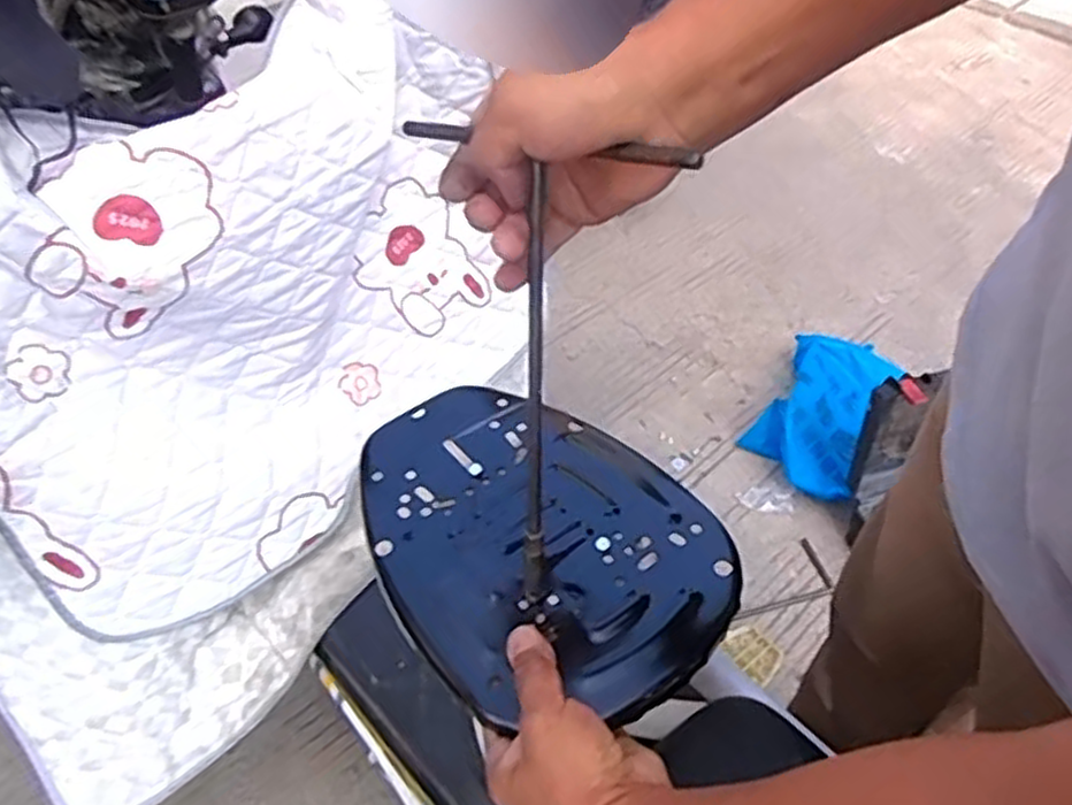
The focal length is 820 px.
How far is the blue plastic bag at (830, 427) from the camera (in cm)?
153.5
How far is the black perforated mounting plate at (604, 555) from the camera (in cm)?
59.3
